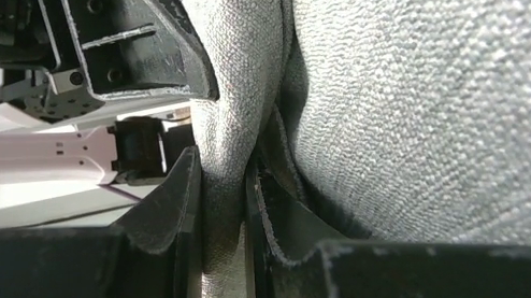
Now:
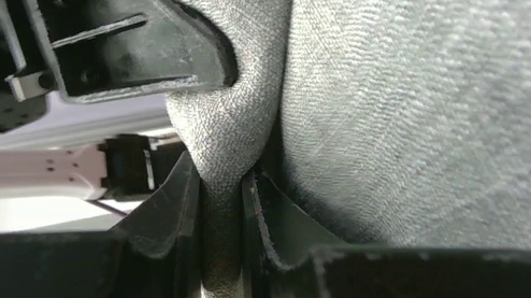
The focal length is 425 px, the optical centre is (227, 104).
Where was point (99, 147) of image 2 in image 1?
[109, 130]
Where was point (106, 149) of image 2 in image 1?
[116, 131]
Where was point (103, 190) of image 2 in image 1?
[114, 174]
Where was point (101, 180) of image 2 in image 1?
[112, 163]
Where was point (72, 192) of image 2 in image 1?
[83, 175]
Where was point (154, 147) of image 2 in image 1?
[166, 130]
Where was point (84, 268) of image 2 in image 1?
on the gripper
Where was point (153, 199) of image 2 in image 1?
on the gripper
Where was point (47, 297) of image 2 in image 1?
on the gripper
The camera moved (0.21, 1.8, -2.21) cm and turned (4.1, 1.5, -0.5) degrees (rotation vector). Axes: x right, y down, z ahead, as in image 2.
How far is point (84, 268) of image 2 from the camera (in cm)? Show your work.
Match in image 1: it moves with the camera, so can't triangulate
Depth ≈ 3.8 cm
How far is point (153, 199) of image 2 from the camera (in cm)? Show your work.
Match in image 1: it moves with the camera, so can't triangulate
Depth ≈ 9.5 cm
